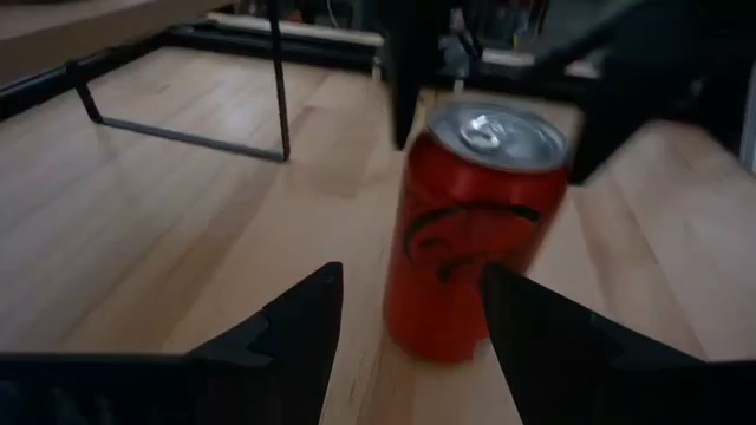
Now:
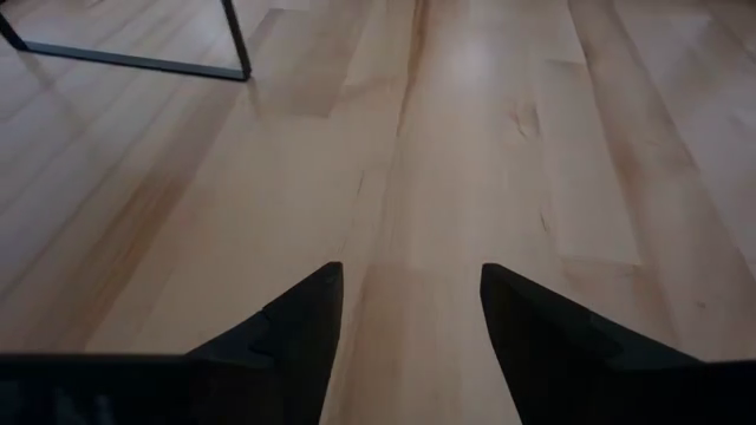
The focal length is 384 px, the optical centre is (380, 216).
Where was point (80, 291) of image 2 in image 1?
[139, 328]
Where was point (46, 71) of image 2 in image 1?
[115, 143]
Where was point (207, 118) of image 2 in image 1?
[251, 191]
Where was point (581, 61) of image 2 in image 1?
hidden
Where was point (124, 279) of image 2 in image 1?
[177, 321]
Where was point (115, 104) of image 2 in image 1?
[173, 173]
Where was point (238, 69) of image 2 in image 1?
[279, 151]
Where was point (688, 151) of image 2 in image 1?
[651, 249]
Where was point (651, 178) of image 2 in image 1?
[621, 269]
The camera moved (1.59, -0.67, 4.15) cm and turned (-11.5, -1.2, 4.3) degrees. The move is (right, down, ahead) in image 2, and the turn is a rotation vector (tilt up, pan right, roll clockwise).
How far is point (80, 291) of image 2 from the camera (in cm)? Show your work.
In image 1: (139, 328)
Lens distortion: small
Corrected for the turn = (139, 328) rotated by (11.5, 1.2, -4.3) degrees = (165, 263)
Disparity in x = 165 - 80 = 85 px
Pixels from centre = 165 - 380 = -215 px
Depth = (focal length * move right - pixels from centre * move ahead) / disparity = (384 * 1.59 - (-215) * 4.15) / 85 = (610.56 - (-892.25)) / 85 = 1502.81 / 85 = 17.7 cm
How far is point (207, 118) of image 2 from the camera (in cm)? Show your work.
In image 1: (251, 191)
Lens distortion: small
Corrected for the turn = (251, 191) rotated by (11.5, 1.2, -4.3) degrees = (252, 122)
Disparity in x = 252 - 207 = 45 px
Pixels from centre = 252 - 380 = -128 px
Depth = (focal length * move right - pixels from centre * move ahead) / disparity = (384 * 1.59 - (-128) * 4.15) / 45 = (610.56 - (-531.2)) / 45 = 1141.76 / 45 = 25.4 cm
